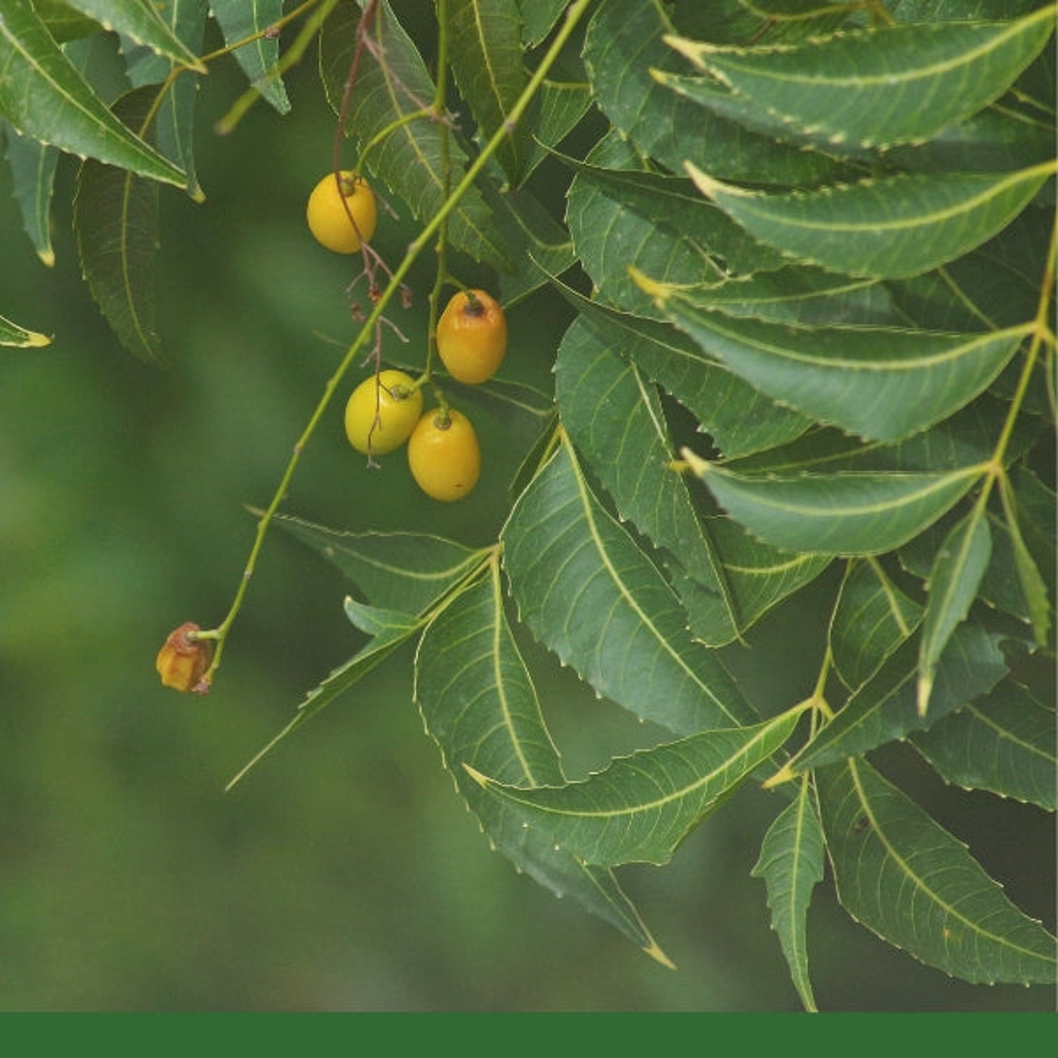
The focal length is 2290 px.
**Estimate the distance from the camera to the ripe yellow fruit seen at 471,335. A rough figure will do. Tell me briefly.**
Estimated at 37 centimetres.

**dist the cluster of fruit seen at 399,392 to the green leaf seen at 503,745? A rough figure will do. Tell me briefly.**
About 6 centimetres.

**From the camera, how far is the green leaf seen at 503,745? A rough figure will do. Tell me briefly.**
Maybe 37 centimetres.

